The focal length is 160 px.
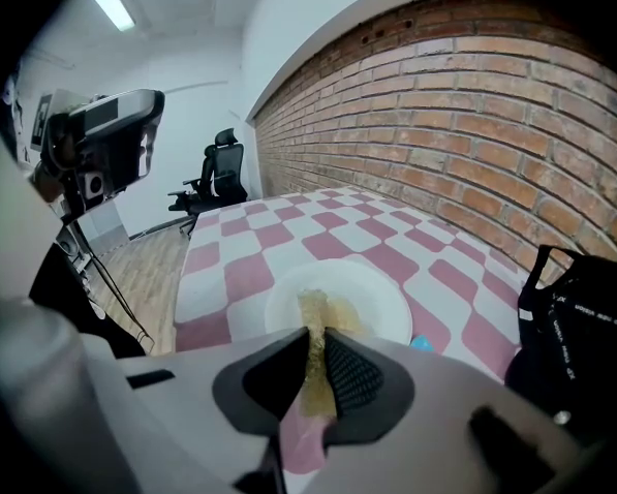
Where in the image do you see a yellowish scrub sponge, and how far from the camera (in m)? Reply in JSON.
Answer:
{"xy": [315, 343], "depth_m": 0.101}

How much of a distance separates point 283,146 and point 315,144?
60.4 cm

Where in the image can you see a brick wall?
(481,123)

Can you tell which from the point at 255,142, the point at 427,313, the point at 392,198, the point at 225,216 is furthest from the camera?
the point at 255,142

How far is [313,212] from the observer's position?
16.11 inches

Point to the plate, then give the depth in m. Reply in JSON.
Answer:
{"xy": [366, 297], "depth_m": 0.176}

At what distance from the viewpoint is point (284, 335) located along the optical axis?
0.092m

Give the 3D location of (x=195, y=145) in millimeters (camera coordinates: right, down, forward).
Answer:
(-1768, -1592, 1901)

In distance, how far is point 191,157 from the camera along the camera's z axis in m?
1.959

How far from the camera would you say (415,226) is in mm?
332

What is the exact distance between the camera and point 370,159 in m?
0.534

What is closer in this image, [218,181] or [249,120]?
[218,181]

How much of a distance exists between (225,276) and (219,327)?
84 mm

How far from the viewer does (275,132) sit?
1352 millimetres

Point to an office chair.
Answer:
[219,174]

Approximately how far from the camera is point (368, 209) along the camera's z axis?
0.427 m

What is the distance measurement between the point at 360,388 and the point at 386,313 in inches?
4.45

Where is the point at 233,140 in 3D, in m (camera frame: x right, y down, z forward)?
(-0.868, -1.219, 1.493)

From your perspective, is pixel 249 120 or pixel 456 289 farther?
pixel 249 120

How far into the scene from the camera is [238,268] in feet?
0.756

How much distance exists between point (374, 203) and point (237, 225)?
1.355 feet
